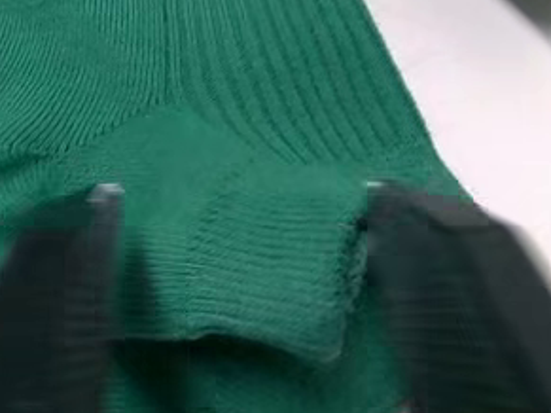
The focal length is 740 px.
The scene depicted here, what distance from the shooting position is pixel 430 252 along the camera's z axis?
0.272 feet

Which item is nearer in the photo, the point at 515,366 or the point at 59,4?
the point at 515,366

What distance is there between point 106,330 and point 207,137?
50mm

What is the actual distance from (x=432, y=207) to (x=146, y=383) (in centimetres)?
4.7

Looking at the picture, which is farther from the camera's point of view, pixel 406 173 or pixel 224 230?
pixel 406 173

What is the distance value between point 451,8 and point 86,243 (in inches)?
4.54

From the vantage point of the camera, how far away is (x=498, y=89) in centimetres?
15.8

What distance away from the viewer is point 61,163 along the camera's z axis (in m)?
0.12

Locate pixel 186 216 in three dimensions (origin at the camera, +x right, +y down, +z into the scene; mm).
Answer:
(-13, 2, 109)

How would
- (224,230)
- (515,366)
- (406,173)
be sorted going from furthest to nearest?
(406,173), (224,230), (515,366)

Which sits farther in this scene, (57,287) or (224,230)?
(224,230)

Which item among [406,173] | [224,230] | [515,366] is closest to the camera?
[515,366]

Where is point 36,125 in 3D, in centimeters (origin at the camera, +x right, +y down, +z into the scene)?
(-3.9, -1.3, 11.7)

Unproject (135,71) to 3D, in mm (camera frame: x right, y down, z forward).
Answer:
(-26, -24, 131)

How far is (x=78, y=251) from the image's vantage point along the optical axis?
7.6 cm

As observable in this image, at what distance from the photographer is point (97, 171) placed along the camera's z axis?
0.12 metres

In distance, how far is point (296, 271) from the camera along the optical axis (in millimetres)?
99

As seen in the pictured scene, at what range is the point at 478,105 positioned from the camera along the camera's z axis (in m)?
0.16

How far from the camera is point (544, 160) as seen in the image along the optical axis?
15.2 centimetres

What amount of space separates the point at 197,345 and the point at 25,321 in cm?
4.2

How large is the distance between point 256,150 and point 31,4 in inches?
1.96

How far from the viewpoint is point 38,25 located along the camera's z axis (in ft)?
0.42
